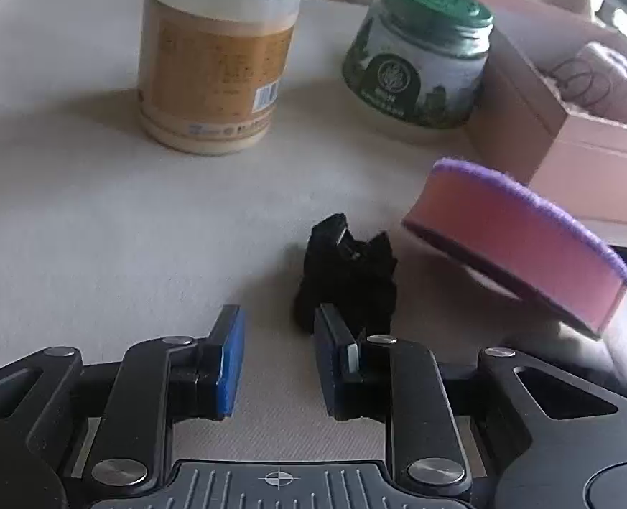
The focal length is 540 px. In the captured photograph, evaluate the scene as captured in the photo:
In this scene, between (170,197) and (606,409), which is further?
(170,197)

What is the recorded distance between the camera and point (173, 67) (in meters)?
0.23

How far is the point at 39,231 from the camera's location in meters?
0.20

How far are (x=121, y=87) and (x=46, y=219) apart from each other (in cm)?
10.9

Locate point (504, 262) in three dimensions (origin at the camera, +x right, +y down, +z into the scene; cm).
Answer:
(6.7, 0.4, 18.1)

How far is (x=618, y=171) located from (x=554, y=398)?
0.26 metres

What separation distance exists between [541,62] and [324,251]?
35.5 centimetres

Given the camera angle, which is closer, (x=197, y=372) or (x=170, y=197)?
(x=197, y=372)

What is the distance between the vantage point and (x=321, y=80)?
0.34 meters

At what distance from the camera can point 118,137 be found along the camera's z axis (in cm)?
25.3

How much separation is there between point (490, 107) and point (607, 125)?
7.9 cm

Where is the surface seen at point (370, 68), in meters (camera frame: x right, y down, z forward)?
(0.033, -0.104, 0.289)

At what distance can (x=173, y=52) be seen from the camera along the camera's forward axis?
220mm

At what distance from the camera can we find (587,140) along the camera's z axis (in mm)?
261

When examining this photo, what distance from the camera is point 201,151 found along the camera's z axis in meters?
0.26

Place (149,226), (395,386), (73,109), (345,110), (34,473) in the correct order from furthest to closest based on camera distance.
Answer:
(345,110), (73,109), (149,226), (395,386), (34,473)

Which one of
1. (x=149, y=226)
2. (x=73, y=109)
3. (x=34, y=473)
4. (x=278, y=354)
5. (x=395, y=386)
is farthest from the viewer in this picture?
(x=73, y=109)

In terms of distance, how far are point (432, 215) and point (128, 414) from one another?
0.519 feet

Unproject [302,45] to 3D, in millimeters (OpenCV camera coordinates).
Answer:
(-7, -148, 363)

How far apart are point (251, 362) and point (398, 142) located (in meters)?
0.17

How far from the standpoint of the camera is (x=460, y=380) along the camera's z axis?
9.5 centimetres

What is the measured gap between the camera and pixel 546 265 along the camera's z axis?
0.563 feet

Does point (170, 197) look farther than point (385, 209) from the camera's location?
No
